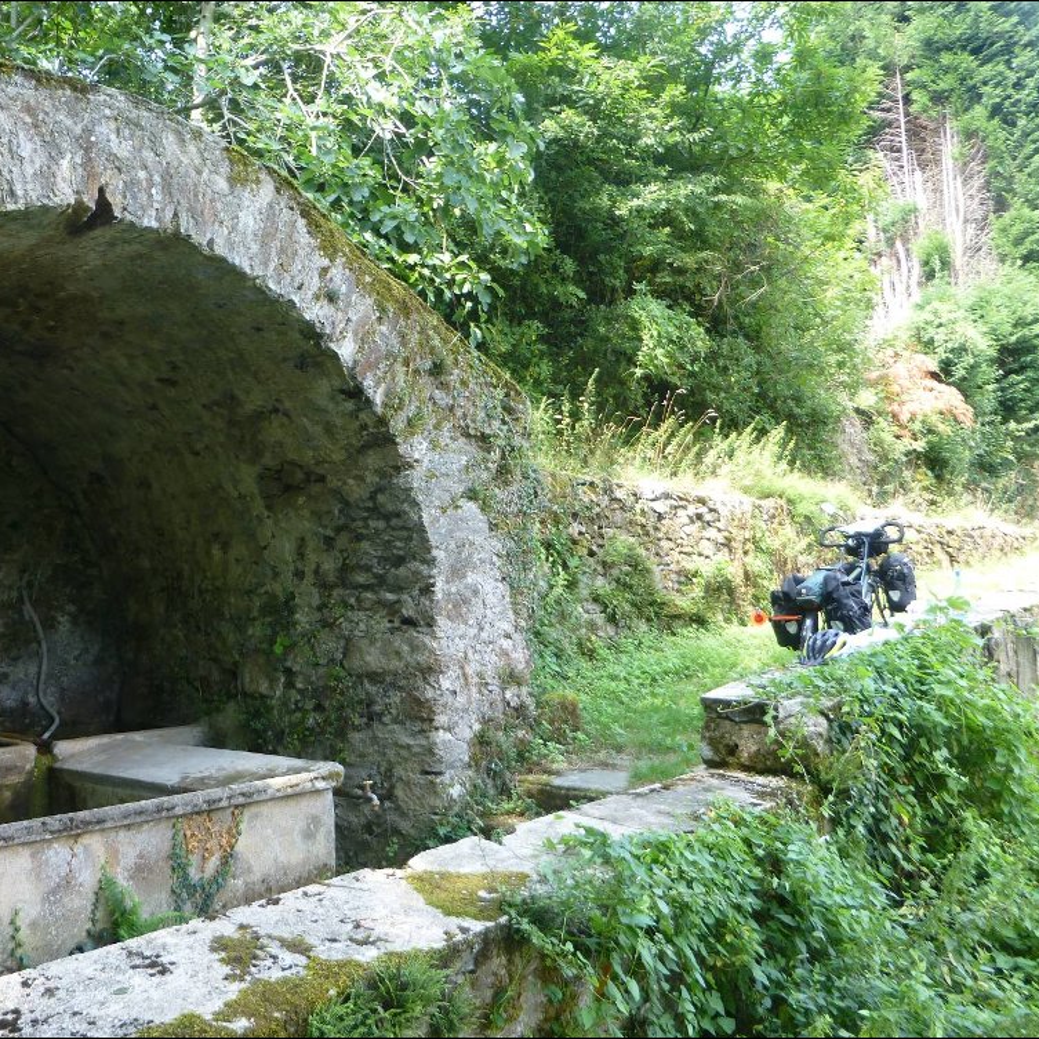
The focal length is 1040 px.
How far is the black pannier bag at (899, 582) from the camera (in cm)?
612.1
